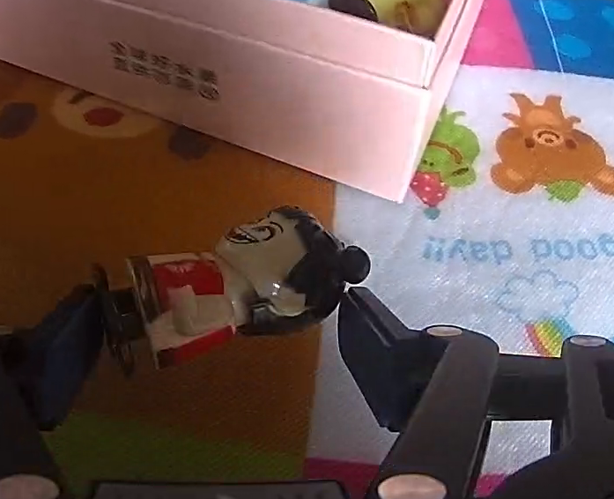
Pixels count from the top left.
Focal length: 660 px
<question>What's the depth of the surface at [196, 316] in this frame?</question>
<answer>It's roughly 13.0 cm from the lens.</answer>
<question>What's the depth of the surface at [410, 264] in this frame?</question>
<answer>It's roughly 22.2 cm from the lens.</answer>
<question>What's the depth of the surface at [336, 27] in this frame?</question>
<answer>It's roughly 19.8 cm from the lens.</answer>
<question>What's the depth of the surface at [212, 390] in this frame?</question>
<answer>It's roughly 18.3 cm from the lens.</answer>
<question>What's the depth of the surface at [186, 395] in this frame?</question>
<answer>It's roughly 18.1 cm from the lens.</answer>
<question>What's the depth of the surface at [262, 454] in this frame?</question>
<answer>It's roughly 17.2 cm from the lens.</answer>
